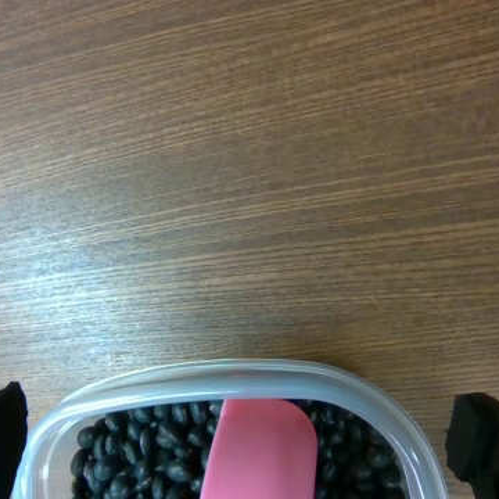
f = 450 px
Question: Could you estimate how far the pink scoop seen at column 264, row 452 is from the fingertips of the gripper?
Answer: Approx. 6.2 centimeters

